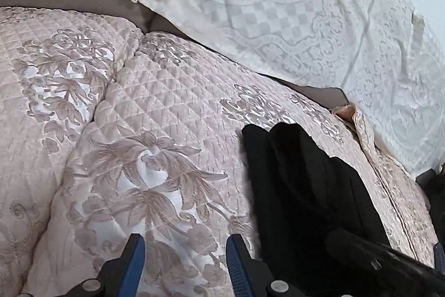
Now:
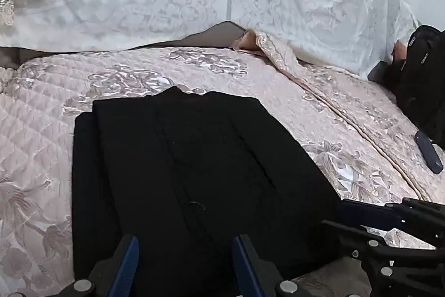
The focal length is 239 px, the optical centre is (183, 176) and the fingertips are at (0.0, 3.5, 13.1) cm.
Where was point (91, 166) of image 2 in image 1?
[270, 181]
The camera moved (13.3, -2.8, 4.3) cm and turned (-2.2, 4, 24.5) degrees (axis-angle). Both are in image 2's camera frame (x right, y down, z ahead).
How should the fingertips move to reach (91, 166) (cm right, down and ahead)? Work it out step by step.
Same point in image 1: (270, 181)
Lens distortion: small
With the camera's turn undone = (270, 181) rotated by (2.2, -4, -24.5) degrees = (245, 140)
Shift in x = 245 - 91 = 154 px
Pixels from centre = 245 - 183 = 62 px
Depth = (focal length * move right - pixels from centre * move ahead) / shift = (239 * 13.3 - 62 * 4.3) / 154 = (3178.7 - 266.6) / 154 = 2912.1 / 154 = 18.9 cm
Right of the camera ≈ -7.7 cm
Down from the camera ≈ -0.8 cm
Offset = (right, down, depth) - fingertips = (-7.7, -0.8, 18.9) - (0.0, 3.5, 13.1) = (-7.7, -4.3, 5.8) cm
Would the fingertips close on that exact spot? no
